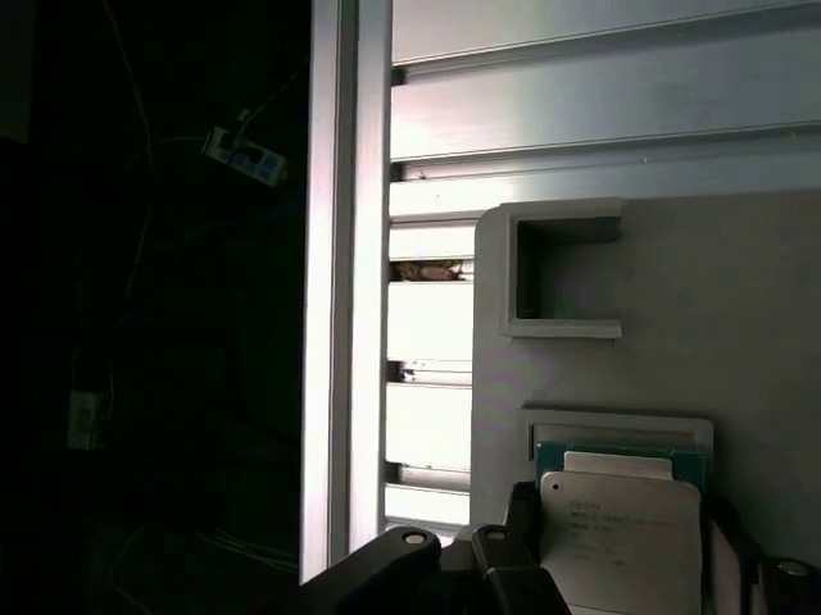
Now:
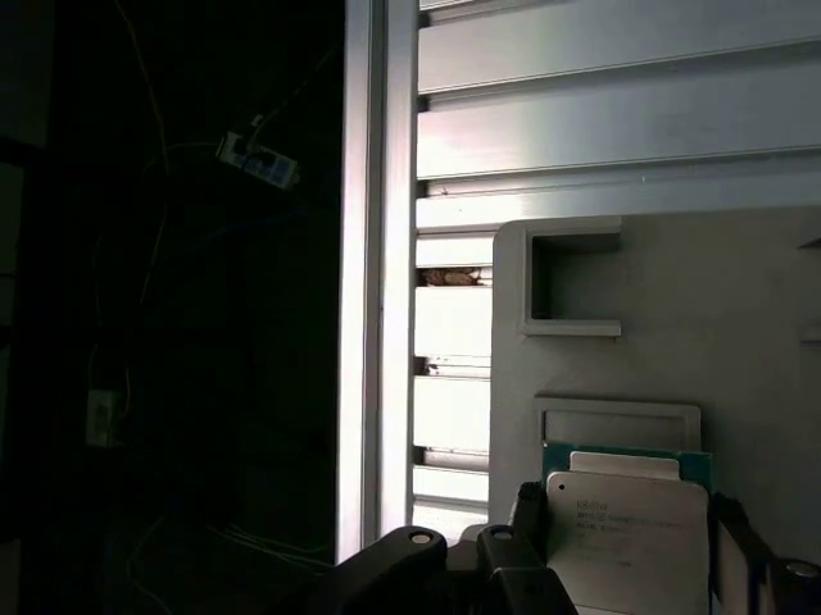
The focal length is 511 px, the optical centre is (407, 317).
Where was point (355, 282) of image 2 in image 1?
[321, 276]
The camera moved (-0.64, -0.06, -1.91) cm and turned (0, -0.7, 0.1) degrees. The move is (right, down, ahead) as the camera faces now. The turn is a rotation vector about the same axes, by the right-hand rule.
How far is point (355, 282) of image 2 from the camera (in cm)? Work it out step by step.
Match in image 1: (321, 276)
Lens distortion: small
With the camera's turn undone = (321, 276) rotated by (0, 0.7, -0.1) degrees = (327, 276)
Parallax in x = 327 − 355 = -28 px
Pixels from centre = 327 − 407 = -80 px
Depth = (focal length × move right − pixels from centre × move ahead) / parallax = (511 × (-0.64) − (-80) × (-1.91)) / (-28) = (-327.04 − 152.8) / (-28) = -479.84 / (-28) = 17.1 cm
